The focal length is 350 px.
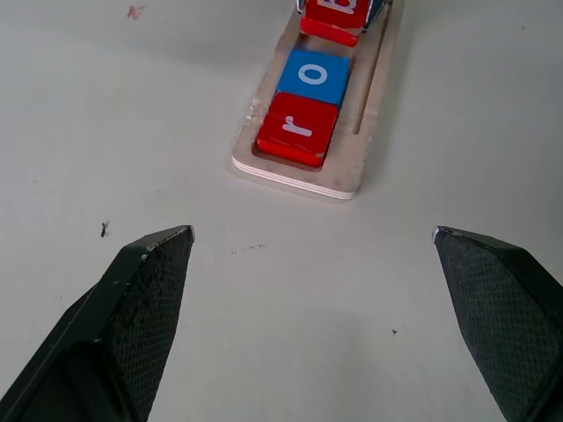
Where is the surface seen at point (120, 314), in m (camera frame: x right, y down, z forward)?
(-0.029, 0.018, 0.061)

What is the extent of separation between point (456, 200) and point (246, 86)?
11.6 cm

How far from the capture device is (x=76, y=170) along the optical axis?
0.157 metres

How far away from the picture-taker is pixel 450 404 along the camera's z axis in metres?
0.119

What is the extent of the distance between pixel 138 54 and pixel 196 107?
50 millimetres

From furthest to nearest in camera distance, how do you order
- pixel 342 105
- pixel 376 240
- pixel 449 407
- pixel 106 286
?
1. pixel 342 105
2. pixel 376 240
3. pixel 449 407
4. pixel 106 286

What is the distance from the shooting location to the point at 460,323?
0.090 m

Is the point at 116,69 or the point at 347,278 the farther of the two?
the point at 116,69

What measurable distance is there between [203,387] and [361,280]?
0.071m

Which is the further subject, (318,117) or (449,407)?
(318,117)

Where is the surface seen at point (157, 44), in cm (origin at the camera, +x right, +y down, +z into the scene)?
(-6.8, -9.2, 18.8)

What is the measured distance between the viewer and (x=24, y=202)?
14.9 centimetres

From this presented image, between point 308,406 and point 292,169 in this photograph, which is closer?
point 308,406

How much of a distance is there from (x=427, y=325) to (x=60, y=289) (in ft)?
0.472

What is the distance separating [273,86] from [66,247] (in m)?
0.117

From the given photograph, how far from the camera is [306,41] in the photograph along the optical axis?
0.184 m

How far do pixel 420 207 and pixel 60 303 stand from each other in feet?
0.503

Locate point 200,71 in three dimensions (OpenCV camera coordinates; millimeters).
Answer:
(-43, -74, 182)

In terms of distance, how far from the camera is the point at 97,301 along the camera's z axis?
6.2 centimetres

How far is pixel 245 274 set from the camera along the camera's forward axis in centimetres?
14.0

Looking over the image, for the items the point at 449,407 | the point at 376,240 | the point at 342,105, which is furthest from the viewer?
the point at 342,105

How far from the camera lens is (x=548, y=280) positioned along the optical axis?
0.066 m

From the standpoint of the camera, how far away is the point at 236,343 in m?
0.128
